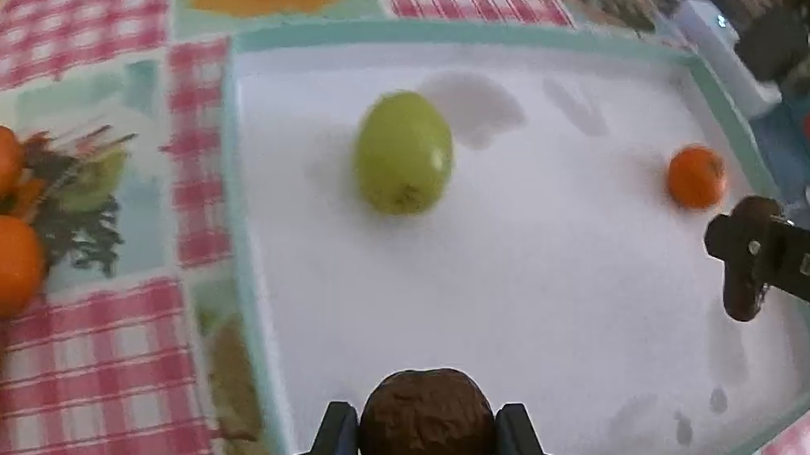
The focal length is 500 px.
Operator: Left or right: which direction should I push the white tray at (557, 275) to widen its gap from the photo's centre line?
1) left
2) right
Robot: 2) right
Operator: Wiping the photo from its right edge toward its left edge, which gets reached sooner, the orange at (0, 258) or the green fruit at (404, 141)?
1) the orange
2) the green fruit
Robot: 2) the green fruit
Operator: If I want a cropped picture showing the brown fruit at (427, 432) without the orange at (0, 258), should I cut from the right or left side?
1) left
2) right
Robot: 1) left
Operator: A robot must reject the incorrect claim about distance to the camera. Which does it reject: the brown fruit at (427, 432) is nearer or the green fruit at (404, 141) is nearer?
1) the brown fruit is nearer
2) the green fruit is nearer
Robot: 2) the green fruit is nearer
